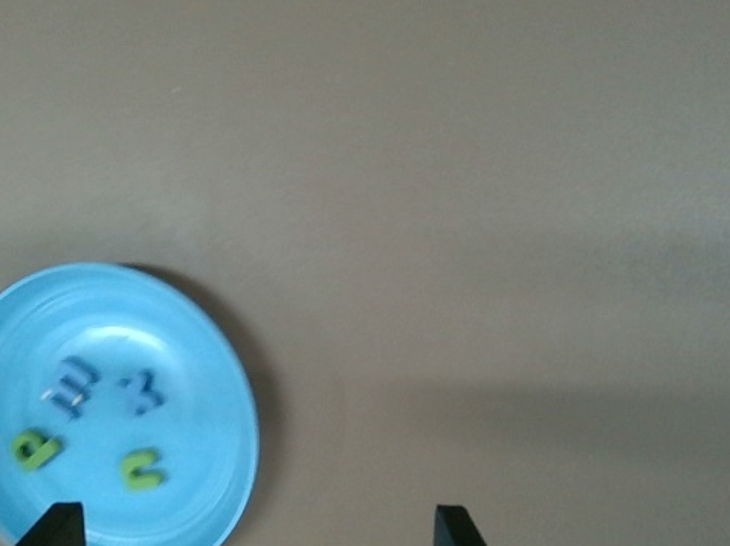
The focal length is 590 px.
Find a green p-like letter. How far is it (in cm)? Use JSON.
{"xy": [32, 449], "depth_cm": 38.4}
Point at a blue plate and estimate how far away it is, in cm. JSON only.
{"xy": [100, 392], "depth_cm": 37.1}
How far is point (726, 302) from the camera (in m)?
0.304
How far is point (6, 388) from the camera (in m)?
0.377
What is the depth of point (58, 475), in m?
0.384
